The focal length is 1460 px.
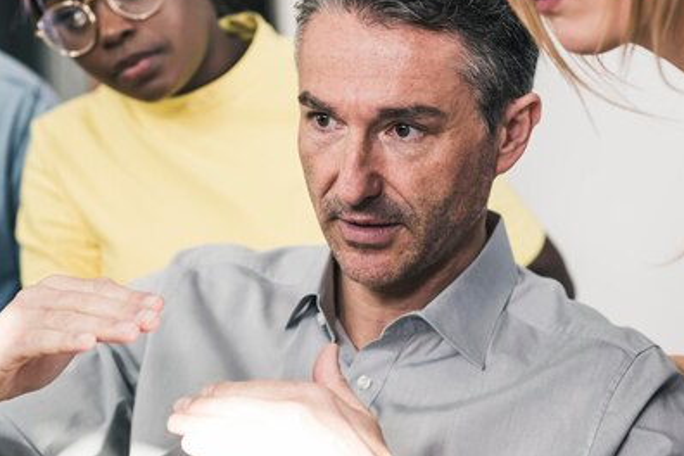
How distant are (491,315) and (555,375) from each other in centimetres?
6

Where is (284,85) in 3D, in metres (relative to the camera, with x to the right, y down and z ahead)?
(-0.04, -0.11, 1.10)

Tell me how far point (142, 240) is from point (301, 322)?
211mm

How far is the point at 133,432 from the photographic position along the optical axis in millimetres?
1017

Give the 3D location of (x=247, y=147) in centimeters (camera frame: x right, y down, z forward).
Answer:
(-7, -6, 112)

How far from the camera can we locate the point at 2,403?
1003 mm

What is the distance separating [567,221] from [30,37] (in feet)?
1.99

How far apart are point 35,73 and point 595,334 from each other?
671 mm

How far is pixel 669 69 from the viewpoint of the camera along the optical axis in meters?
0.91

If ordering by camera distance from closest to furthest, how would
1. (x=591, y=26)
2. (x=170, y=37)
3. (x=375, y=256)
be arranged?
(x=591, y=26) → (x=375, y=256) → (x=170, y=37)

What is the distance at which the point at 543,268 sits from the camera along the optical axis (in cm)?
105

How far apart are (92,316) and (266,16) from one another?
42 cm

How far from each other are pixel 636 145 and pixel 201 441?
1.17 ft

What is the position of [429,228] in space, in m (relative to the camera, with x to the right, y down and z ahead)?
(0.06, 0.00, 0.94)

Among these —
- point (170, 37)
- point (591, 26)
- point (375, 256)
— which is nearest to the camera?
point (591, 26)

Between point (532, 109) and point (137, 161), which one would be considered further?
point (137, 161)

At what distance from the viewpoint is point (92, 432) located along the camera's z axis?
1.04 m

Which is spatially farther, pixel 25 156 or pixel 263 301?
pixel 25 156

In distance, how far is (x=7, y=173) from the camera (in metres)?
1.31

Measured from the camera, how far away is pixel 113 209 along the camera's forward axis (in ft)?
3.88

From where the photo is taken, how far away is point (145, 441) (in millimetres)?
1014

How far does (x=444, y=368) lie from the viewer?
3.13 feet
